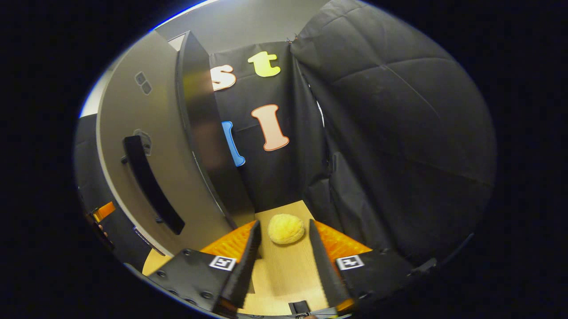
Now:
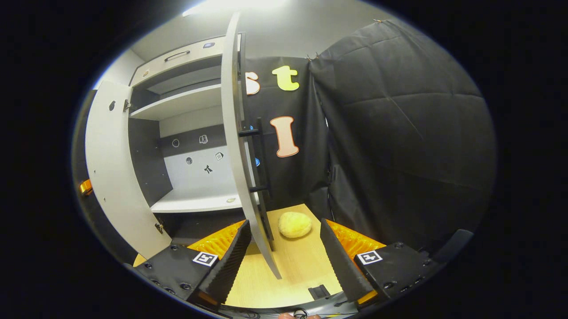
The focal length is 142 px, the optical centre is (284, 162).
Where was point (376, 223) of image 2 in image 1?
[385, 220]
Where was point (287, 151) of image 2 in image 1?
[276, 143]
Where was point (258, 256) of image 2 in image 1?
hidden
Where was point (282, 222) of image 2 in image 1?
[270, 227]
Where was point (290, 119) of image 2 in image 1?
[274, 107]
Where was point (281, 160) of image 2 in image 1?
[271, 154]
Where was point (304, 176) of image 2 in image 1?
[301, 169]
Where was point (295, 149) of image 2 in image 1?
[285, 140]
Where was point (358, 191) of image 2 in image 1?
[362, 183]
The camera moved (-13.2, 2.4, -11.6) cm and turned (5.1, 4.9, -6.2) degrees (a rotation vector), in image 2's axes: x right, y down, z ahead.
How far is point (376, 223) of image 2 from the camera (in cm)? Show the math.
In image 1: (385, 220)
Lens distortion: too large to triangulate
Estimated depth ≈ 67.9 cm
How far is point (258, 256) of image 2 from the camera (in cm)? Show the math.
In image 1: hidden, so can't triangulate
Estimated depth ≈ 49.4 cm
